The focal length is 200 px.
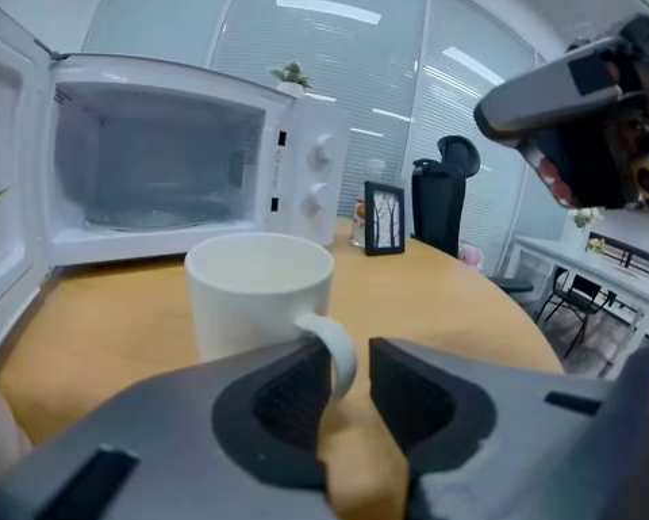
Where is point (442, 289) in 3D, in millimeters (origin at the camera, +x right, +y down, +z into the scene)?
(190, 51, 297)

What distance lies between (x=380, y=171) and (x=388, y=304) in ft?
0.994

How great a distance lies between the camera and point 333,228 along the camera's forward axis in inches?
14.58

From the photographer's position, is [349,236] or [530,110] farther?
[349,236]

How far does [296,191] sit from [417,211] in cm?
80.7

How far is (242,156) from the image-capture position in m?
0.331

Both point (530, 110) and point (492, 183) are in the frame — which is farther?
point (492, 183)

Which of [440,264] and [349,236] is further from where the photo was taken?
[349,236]

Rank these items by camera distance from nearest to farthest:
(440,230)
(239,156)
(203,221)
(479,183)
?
(203,221), (239,156), (440,230), (479,183)

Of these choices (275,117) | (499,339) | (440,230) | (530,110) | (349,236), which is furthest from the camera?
(440,230)

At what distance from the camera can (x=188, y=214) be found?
33.0cm

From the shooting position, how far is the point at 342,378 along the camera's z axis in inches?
3.97

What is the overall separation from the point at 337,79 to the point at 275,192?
0.923 metres

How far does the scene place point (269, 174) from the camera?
29.2cm

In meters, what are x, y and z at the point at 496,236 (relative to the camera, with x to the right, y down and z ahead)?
(1.322, -0.156, 1.230)

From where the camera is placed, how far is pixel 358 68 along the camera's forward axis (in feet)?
2.499

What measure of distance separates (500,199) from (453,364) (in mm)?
1686

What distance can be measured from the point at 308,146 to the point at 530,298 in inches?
99.35

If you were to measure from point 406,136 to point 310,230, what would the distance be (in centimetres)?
96.2

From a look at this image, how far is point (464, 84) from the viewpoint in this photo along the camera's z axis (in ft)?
2.590

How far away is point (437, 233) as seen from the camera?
2.343 feet

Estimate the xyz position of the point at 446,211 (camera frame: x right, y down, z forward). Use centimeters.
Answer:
(42.3, -16.3, 61.3)

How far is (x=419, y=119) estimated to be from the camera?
88.0 centimetres
